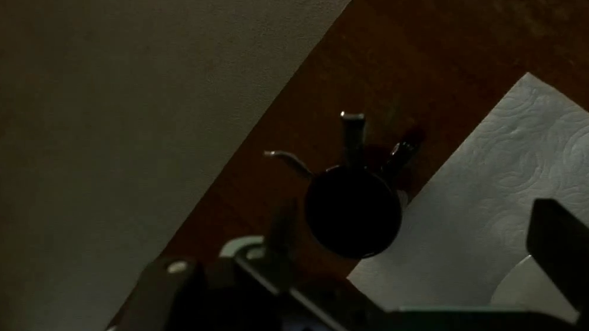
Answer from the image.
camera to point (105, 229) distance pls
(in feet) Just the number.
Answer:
5.3
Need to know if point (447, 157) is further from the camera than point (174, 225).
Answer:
No.
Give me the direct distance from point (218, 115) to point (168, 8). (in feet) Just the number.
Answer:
1.1
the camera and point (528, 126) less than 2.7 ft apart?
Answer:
Yes.
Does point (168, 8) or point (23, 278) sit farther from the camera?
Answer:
point (23, 278)
